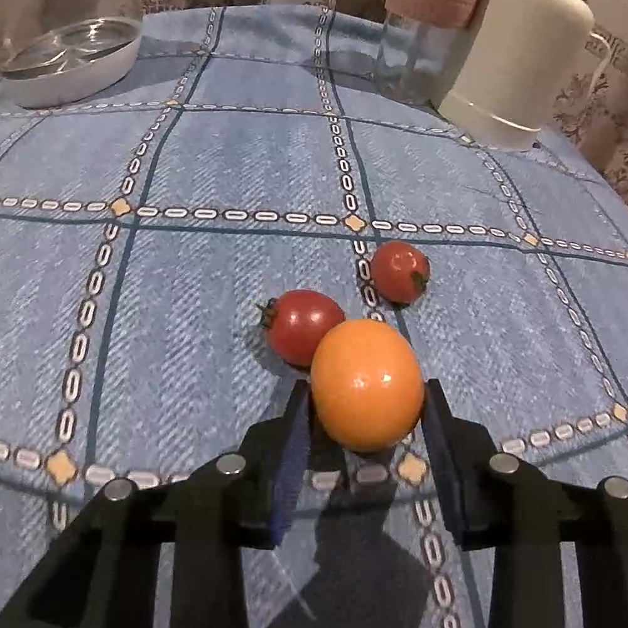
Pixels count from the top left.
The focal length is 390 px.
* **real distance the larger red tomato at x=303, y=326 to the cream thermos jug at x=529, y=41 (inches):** 13.0
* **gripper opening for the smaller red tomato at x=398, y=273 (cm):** 2.9
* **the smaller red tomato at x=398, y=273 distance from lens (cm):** 16.8
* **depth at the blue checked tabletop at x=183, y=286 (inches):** 6.1
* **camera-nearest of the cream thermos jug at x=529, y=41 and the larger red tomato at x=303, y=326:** larger red tomato
